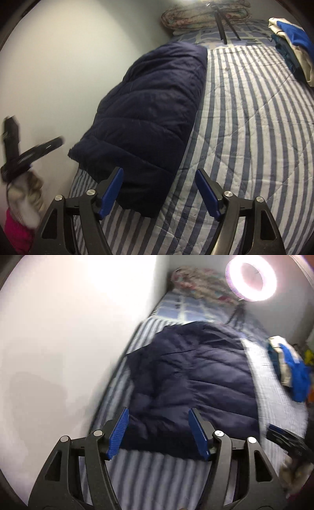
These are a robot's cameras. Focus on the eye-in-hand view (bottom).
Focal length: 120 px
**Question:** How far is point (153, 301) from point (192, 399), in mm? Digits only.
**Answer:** 604

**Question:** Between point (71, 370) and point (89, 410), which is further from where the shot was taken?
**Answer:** point (89, 410)

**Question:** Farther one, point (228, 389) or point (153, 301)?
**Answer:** point (153, 301)

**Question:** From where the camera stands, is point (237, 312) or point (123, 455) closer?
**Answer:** point (123, 455)

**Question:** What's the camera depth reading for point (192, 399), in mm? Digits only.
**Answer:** 237

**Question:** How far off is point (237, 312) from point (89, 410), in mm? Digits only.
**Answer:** 761

